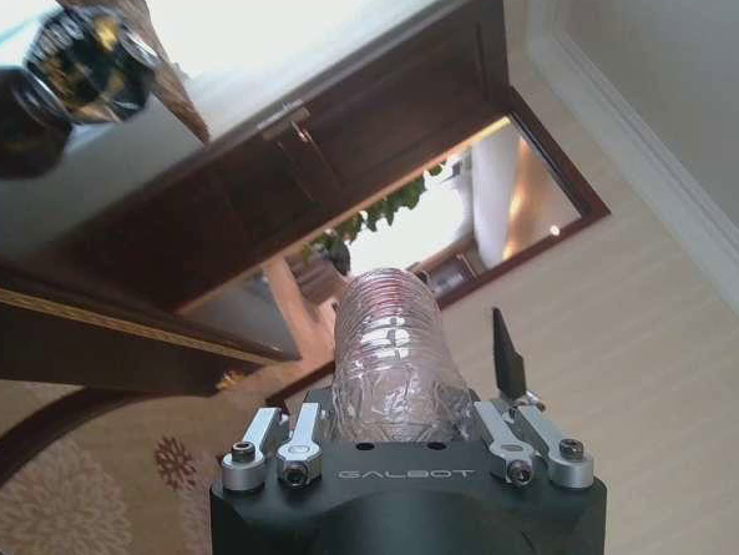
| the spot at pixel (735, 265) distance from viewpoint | 2.2 m |
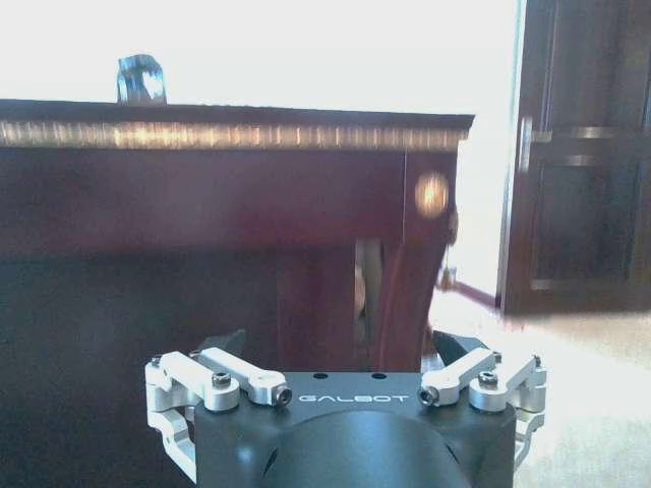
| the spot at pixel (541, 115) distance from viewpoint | 1.8 m |
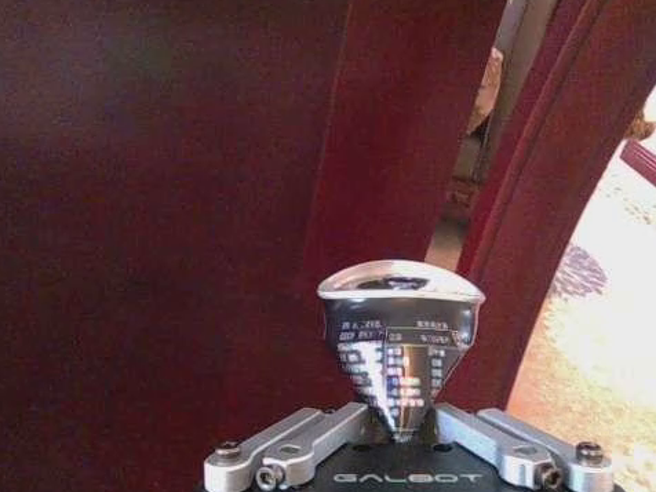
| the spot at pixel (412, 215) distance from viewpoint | 0.8 m |
